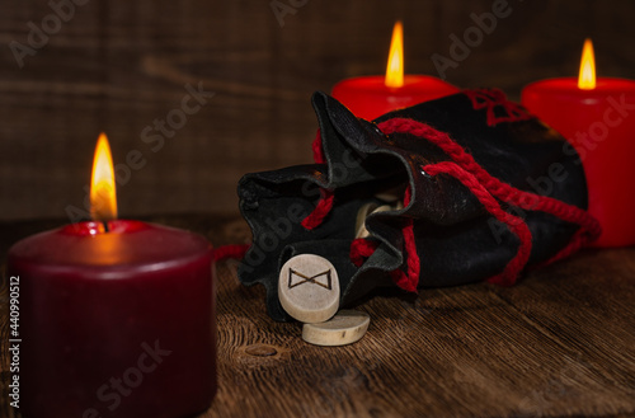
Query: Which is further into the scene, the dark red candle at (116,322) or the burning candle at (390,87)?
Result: The burning candle
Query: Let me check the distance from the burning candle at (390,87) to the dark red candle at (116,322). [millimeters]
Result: 235mm
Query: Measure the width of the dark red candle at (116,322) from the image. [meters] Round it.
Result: 0.06m
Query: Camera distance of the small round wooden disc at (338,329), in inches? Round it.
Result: 18in
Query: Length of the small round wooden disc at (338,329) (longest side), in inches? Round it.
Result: 1in
